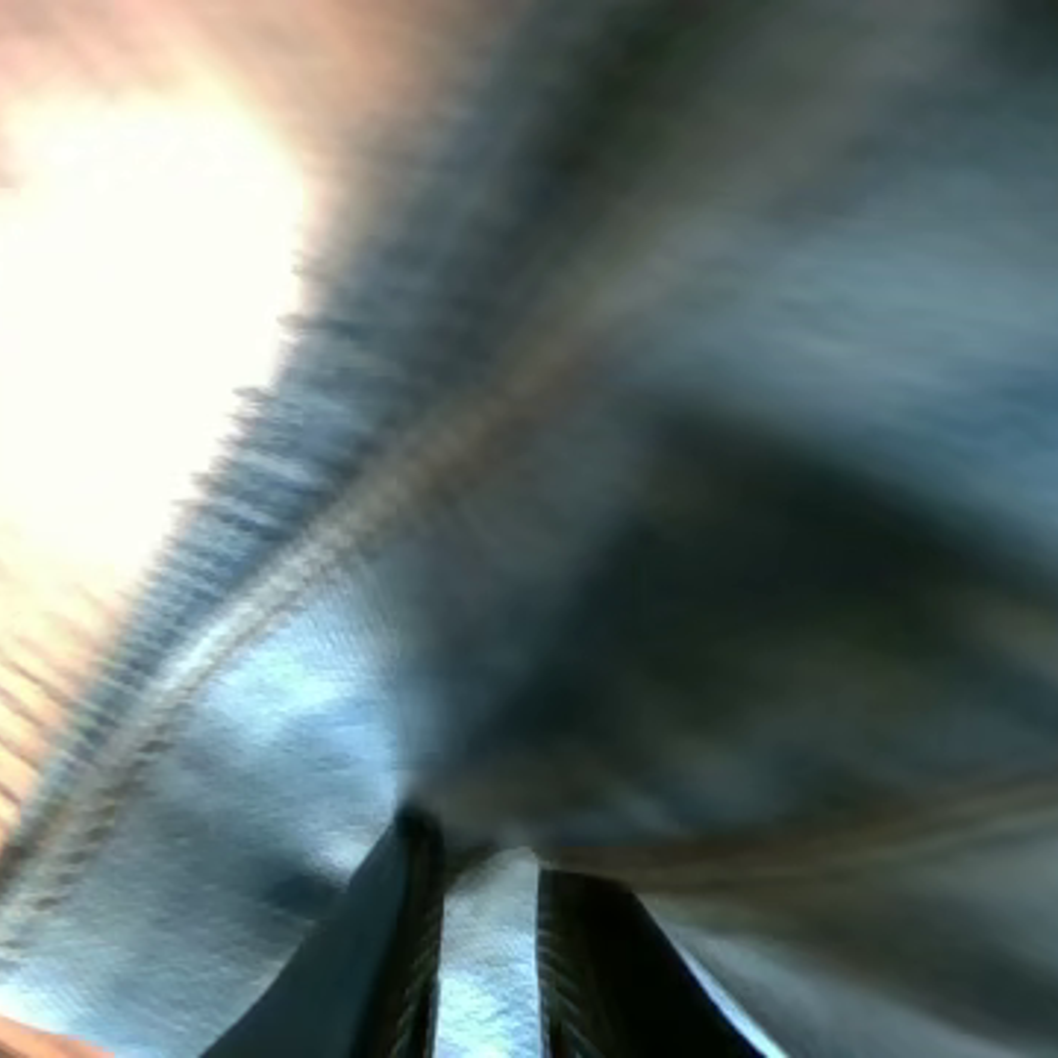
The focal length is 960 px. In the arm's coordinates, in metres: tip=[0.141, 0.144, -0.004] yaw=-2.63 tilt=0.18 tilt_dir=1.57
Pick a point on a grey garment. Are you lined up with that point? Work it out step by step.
Grey garment: pixel (847, 589)
Where the gripper would land: (489, 819)
Offset right in the image ≈ 0.029 m
Offset up in the image ≈ 0.033 m
Image right, in the arm's axes = (cos(yaw), sin(yaw)) = (cos(-2.63), sin(-2.63)) = (-0.872, -0.490)
Image up, in the arm's axes = (-sin(yaw), cos(yaw)) = (0.490, -0.872)
Move = offset right * image right + offset up * image up = 0.029 * (-0.872, -0.490) + 0.033 * (0.490, -0.872) = (-0.009, -0.043) m
New position = tip + move = (0.141, 0.144) + (-0.009, -0.043) = (0.132, 0.101) m
Length of the move = sqrt((-0.009)^2 + (-0.043)^2) = 0.044 m
Lined up (within 0.02 m)? 0.044 >= 0.02, so no
